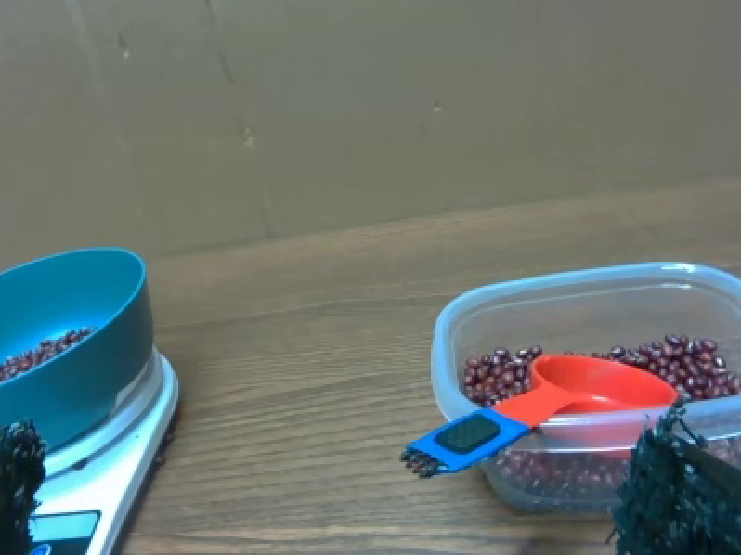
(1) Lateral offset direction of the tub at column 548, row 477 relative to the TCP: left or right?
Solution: Right.
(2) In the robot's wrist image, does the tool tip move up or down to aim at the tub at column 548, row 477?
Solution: Down.
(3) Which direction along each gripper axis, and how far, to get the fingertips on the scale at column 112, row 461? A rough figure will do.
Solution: Left: 13 cm / down: 20 cm / forward: 19 cm.
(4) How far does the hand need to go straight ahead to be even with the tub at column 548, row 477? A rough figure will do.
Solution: ~13 cm.
